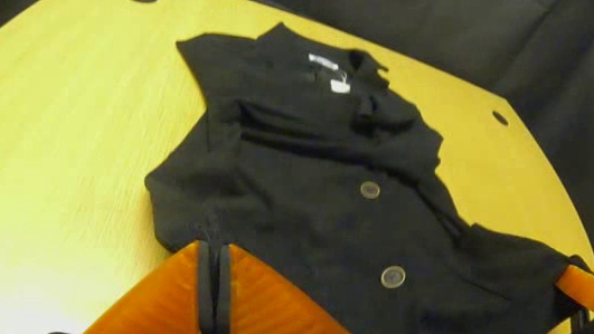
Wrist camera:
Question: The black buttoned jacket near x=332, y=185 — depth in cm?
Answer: about 34.8 cm

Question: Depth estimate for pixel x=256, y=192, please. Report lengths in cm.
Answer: about 30.1 cm

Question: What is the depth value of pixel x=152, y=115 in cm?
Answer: about 31.9 cm

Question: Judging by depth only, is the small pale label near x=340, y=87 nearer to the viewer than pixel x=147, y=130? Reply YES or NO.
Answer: NO

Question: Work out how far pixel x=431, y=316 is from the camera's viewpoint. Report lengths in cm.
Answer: about 27.5 cm

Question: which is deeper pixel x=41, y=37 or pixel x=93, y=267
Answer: pixel x=41, y=37

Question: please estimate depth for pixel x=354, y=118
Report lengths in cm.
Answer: about 40.2 cm

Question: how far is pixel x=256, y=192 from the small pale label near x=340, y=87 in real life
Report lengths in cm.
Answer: about 23.5 cm

